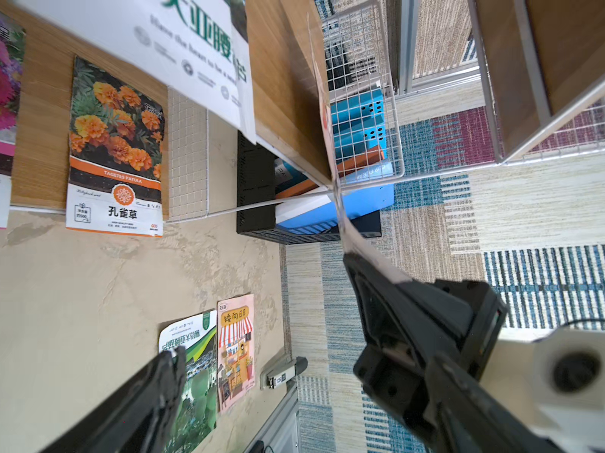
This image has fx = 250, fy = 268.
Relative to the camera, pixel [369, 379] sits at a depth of 18.5 cm.
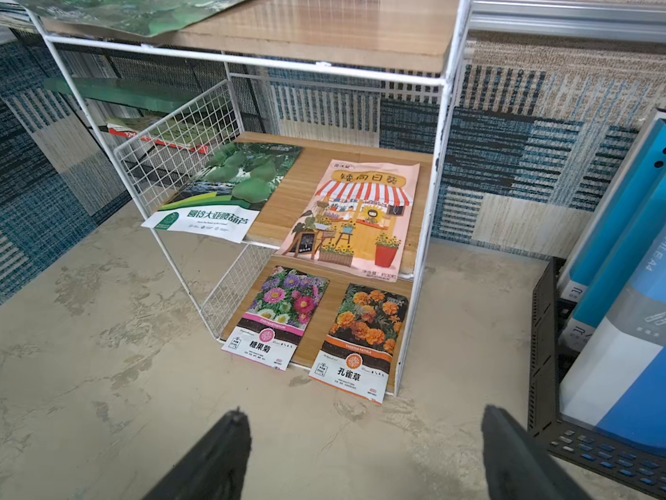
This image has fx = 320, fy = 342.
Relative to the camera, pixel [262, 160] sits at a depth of 41.6 cm.
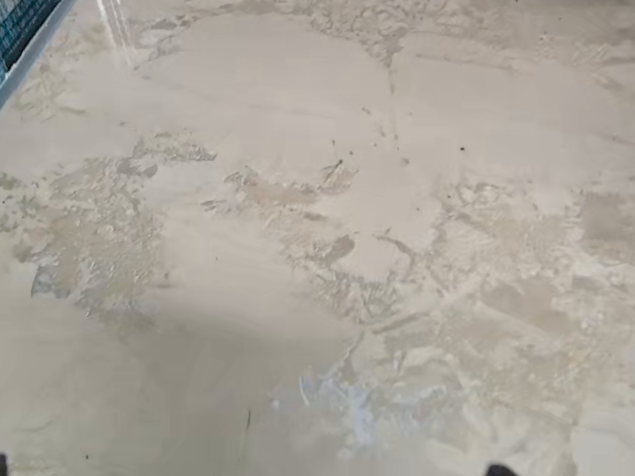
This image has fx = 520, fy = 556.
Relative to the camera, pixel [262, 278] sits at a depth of 26.9 cm.
